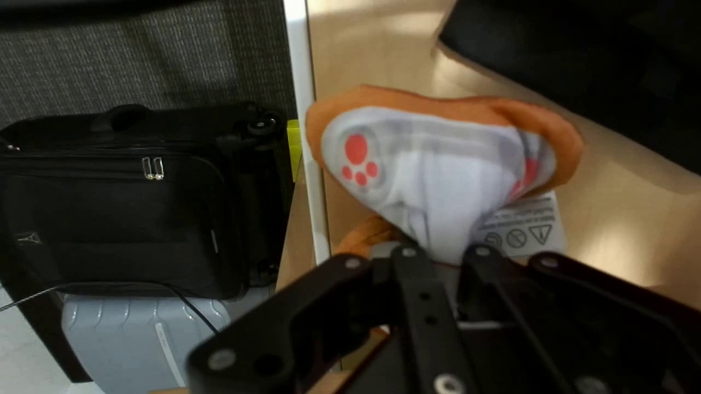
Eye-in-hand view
Is the spot at (17, 344) more remote from the camera than the spot at (467, 211)? (Y/N) Answer: Y.
Taking depth into account, what's the distance between the white label at pixel (526, 227) and the orange packet at pixel (438, 148) (m)? Digits only. Answer: 0.050
depth from camera for the orange packet at pixel (438, 148)
Use m. Digits only. Answer: 0.132
